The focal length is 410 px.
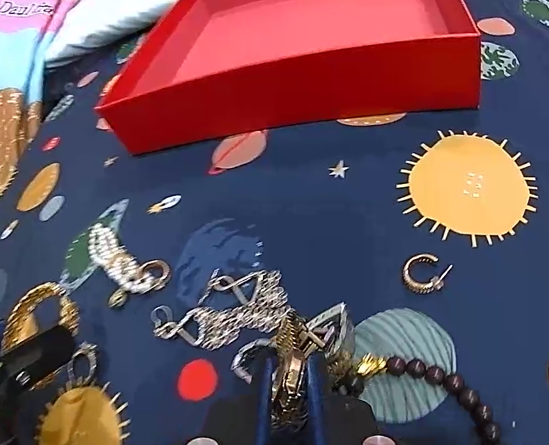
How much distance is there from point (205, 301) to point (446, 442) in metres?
0.13

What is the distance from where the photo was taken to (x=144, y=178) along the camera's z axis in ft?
0.90

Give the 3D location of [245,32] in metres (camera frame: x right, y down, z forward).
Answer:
(-0.029, -0.182, 0.364)

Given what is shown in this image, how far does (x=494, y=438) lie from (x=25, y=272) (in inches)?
12.05

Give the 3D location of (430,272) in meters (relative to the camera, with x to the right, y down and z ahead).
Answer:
(0.067, 0.021, 0.169)

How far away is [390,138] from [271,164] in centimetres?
7.0

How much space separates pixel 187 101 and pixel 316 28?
0.495 ft

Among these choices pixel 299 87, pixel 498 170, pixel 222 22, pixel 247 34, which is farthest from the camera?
pixel 222 22

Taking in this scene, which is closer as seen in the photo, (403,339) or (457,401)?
(457,401)

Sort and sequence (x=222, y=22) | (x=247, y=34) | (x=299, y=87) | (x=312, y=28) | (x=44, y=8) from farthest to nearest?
(x=44, y=8) > (x=222, y=22) > (x=247, y=34) > (x=312, y=28) > (x=299, y=87)

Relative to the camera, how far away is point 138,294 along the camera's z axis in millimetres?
216

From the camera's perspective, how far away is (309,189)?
219 mm

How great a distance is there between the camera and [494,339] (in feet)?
0.47

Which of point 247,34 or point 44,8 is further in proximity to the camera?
point 44,8

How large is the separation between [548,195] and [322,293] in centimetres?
12.2

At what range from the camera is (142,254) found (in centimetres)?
23.2

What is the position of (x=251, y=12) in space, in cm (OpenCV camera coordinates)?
(-2.5, -22.1, 39.2)

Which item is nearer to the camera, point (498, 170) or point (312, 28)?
point (498, 170)

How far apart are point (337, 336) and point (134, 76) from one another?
255mm

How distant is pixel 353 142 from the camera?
0.749 feet

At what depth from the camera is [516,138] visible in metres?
0.20

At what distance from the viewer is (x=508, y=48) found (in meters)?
0.24

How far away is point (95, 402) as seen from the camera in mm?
184
